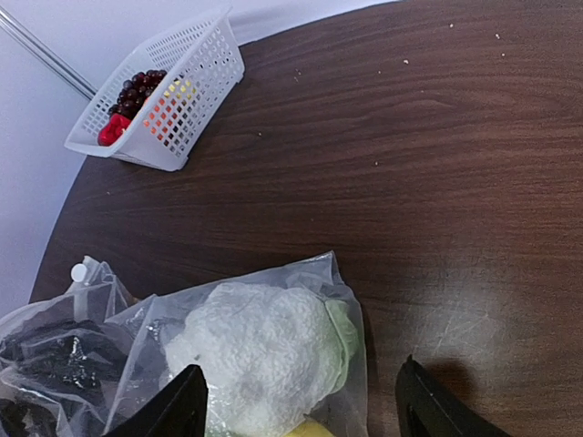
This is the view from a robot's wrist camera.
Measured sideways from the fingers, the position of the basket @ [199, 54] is 12 centimetres to the left.
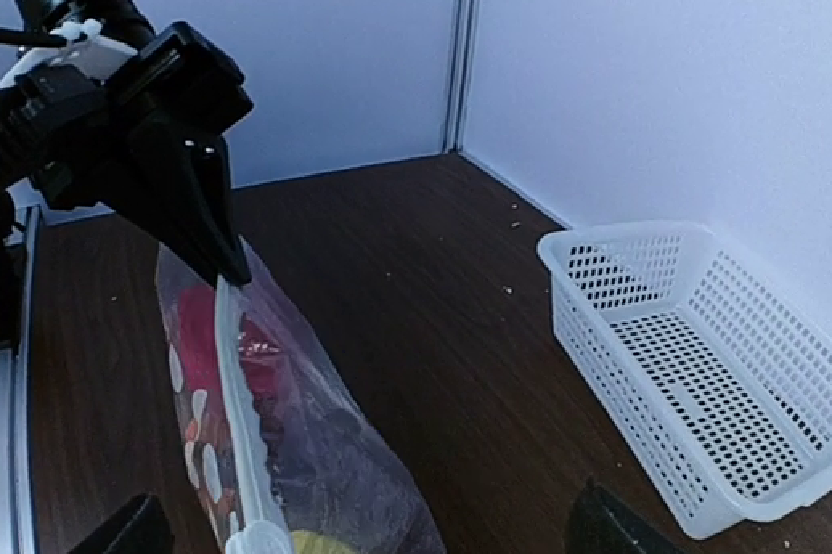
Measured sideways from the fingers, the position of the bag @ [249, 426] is 4 centimetres to the left.
